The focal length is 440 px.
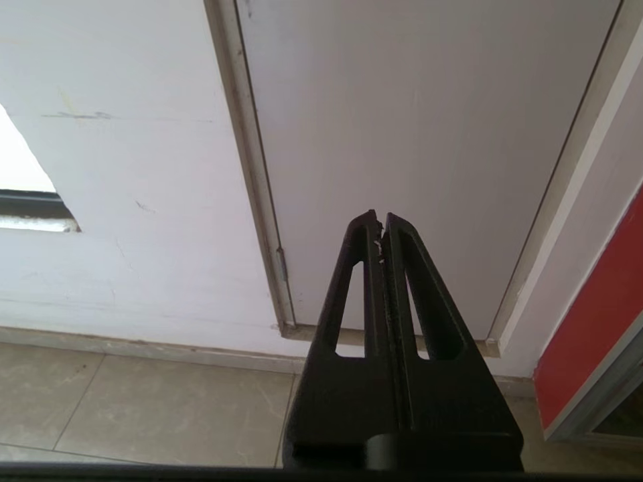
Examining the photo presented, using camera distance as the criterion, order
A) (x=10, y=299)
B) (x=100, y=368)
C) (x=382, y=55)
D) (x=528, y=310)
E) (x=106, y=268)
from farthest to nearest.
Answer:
(x=100, y=368)
(x=10, y=299)
(x=106, y=268)
(x=528, y=310)
(x=382, y=55)

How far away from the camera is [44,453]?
45.70 inches

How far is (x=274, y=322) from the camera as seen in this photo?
3.688ft

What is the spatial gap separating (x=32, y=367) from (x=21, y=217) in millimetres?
597

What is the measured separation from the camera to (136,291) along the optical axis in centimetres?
110.8

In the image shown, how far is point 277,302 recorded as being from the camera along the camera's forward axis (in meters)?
1.083

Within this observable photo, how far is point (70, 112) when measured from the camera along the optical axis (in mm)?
742

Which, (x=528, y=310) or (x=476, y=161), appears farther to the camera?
(x=528, y=310)

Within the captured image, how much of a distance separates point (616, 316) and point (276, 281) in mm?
691

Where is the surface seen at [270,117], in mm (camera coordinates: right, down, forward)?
(-84, -205, 728)

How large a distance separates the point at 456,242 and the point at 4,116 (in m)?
0.917

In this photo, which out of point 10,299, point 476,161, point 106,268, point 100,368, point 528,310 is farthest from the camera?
point 100,368

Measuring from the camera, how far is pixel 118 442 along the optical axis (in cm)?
118.3

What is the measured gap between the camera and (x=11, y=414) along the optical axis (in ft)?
4.132

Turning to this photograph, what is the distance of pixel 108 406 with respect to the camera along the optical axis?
1252 mm

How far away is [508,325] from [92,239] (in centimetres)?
97.0

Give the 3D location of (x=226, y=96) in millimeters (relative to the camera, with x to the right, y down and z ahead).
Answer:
(-146, -223, 681)

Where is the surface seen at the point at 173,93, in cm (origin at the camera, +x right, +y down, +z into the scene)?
(-22.9, -22.9, 68.8)

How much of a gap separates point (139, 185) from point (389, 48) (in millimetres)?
522

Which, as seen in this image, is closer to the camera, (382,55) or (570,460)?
(382,55)

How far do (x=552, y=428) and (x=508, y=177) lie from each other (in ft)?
1.945

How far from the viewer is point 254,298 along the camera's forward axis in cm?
106.3

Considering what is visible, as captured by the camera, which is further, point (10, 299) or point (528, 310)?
point (10, 299)
